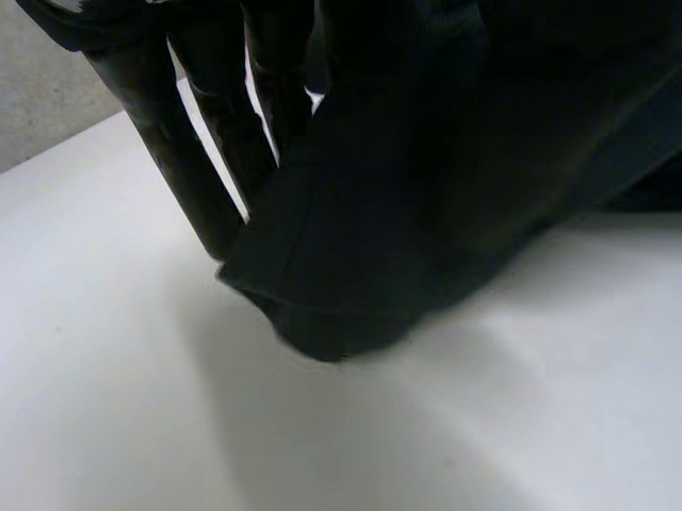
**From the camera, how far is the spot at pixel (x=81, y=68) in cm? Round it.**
It's 49 cm away.

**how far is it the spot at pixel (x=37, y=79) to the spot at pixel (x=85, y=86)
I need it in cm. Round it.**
It comes to 5 cm.

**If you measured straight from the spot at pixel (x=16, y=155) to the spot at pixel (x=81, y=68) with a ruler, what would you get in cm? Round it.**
roughly 13 cm

